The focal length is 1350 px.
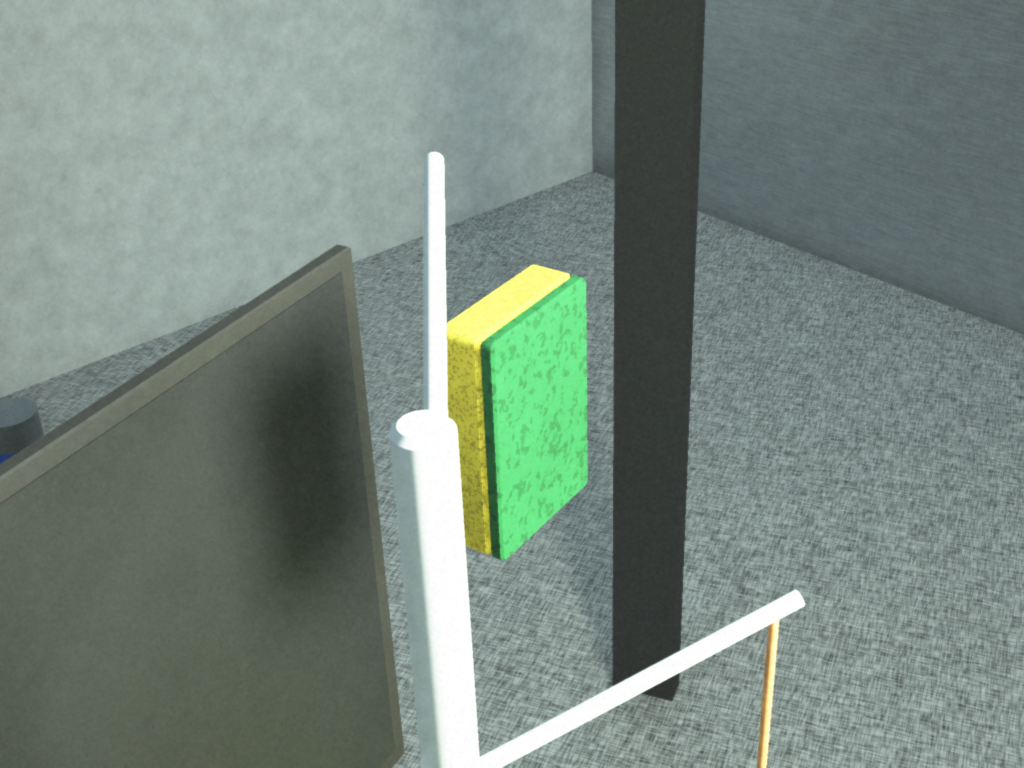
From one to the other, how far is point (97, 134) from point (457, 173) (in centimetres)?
109.9

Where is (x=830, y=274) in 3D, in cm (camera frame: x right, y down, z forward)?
(83.3, -28.6, 353.6)

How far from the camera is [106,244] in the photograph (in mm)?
3179

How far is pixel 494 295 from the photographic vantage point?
50.3cm

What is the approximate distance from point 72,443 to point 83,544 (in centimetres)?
4.3

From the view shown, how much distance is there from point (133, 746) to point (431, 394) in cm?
27.4

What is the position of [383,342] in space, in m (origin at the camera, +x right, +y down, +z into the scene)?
(-0.314, -0.102, 3.307)

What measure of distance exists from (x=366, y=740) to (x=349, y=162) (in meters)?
2.942

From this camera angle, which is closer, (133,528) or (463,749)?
(463,749)

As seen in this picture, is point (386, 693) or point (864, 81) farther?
point (864, 81)

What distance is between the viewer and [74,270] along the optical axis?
10.332ft

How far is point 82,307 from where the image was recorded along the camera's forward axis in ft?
10.495

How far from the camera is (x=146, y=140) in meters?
3.148

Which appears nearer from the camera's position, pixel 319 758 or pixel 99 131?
pixel 319 758

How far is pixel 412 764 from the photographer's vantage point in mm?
2130

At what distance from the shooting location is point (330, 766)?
0.719 m

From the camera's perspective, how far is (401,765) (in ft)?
6.986
